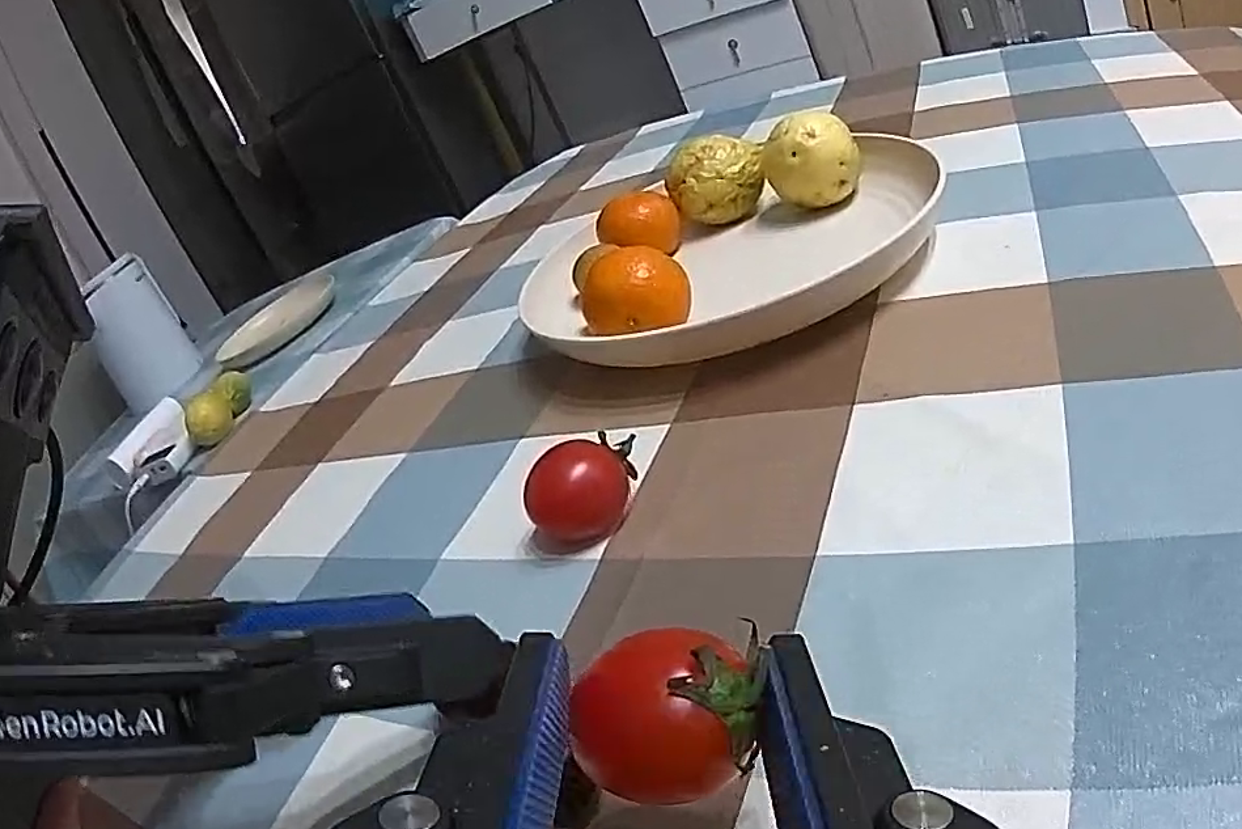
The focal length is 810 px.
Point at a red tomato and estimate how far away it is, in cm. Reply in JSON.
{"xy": [658, 717], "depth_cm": 11.5}
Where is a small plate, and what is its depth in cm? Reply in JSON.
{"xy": [276, 328], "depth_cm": 97.0}
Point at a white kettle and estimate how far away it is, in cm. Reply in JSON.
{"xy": [139, 328], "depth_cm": 101.5}
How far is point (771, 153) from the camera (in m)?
0.360
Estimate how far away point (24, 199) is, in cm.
251.3
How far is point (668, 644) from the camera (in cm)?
12.5
